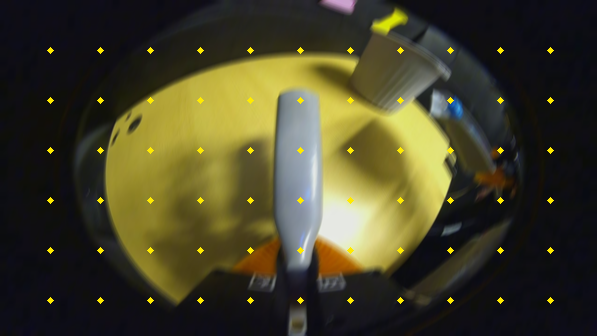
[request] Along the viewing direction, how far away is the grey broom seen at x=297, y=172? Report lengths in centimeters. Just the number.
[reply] 9.2
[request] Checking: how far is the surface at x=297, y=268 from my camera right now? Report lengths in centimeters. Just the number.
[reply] 8.0
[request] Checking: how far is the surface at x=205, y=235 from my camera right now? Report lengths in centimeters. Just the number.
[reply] 13.3
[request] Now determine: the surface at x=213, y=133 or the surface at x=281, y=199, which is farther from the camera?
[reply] surface at x=213, y=133
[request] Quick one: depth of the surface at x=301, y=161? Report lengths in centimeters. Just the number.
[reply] 9.3
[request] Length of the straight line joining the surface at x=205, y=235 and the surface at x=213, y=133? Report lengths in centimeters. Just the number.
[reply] 14.6
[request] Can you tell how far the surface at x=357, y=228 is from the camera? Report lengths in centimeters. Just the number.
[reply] 16.1
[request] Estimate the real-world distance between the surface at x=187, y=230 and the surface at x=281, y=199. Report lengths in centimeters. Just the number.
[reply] 14.2
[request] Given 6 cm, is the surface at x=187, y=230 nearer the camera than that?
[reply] No.
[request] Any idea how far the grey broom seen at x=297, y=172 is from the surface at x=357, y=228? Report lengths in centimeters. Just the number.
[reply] 12.8
